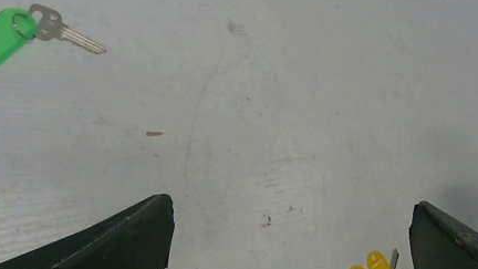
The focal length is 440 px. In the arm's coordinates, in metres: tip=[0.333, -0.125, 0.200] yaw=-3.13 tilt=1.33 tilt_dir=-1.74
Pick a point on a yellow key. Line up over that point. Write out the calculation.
Yellow key: pixel (378, 266)
Going straight down, the gripper lands at: (137, 266)
Error right in the image ≈ 0.220 m
Error up in the image ≈ 0.020 m
Image right, in the arm's axes = (cos(yaw), sin(yaw)) = (cos(-3.13), sin(-3.13)) = (-1.000, -0.012)
Image up, in the arm's axes = (-sin(yaw), cos(yaw)) = (0.012, -1.000)
Move = error right × image right + error up × image up = 0.220 × (-1.000, -0.012) + 0.020 × (0.012, -1.000) = (-0.220, -0.023) m
New position = tip + move = (0.333, -0.125) + (-0.220, -0.023) = (0.113, -0.148) m
Length of the move = √((-0.220)² + (-0.023)²) = 0.221 m
Lined up to begin with (within 0.02 m)? 0.221 ≥ 0.02, so no
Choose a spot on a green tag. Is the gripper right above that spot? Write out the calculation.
Green tag: pixel (10, 30)
Going straight down, the gripper lands at: (137, 266)
Error right in the image ≈ -0.106 m
Error up in the image ≈ 0.140 m
Image right, in the arm's axes = (cos(yaw), sin(yaw)) = (cos(-3.13), sin(-3.13)) = (-1.000, -0.012)
Image up, in the arm's axes = (-sin(yaw), cos(yaw)) = (0.012, -1.000)
Move = error right × image right + error up × image up = -0.106 × (-1.000, -0.012) + 0.140 × (0.012, -1.000) = (0.108, -0.139) m
New position = tip + move = (0.333, -0.125) + (0.108, -0.139) = (0.441, -0.264) m
Length of the move = √(0.108² + (-0.139)²) = 0.176 m
Lined up (within 0.02 m)? 0.176 ≥ 0.02, so no
